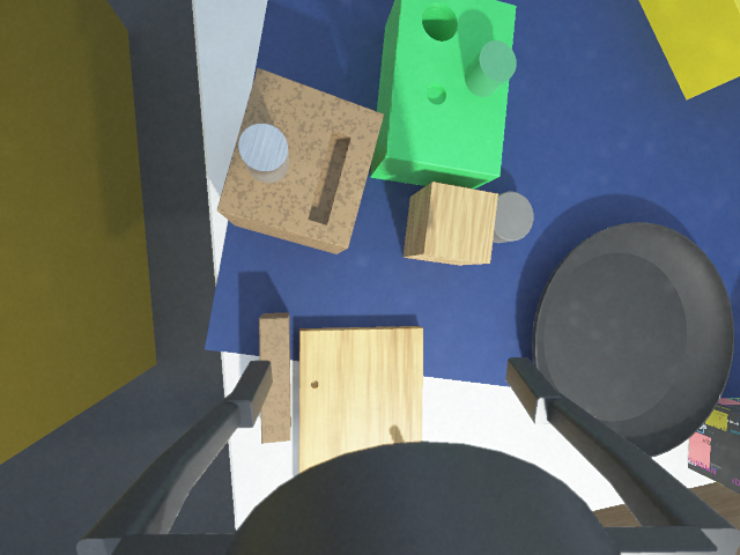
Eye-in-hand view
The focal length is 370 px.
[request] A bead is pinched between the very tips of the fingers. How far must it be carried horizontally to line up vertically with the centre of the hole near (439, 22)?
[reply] About 8.0 inches
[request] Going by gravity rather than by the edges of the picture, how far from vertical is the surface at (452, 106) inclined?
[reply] About 90°
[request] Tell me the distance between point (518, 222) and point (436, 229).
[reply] About 3.0 inches
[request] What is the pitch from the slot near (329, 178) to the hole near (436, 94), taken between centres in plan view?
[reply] About 3.5 inches
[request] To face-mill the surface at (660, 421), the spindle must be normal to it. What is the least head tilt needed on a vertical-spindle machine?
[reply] About 33°
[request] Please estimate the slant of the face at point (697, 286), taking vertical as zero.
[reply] About 52°
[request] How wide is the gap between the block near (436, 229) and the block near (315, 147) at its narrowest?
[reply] About 1.6 inches
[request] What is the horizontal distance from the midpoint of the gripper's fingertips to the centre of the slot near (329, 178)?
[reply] About 3.9 inches
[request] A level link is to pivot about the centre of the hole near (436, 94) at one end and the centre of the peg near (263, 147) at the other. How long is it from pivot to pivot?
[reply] About 4.4 inches
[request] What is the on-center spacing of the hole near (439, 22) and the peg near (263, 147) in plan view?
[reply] About 5.5 inches
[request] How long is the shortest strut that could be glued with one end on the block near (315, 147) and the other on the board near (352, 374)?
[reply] About 2.0 inches
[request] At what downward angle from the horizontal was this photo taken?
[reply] About 79°
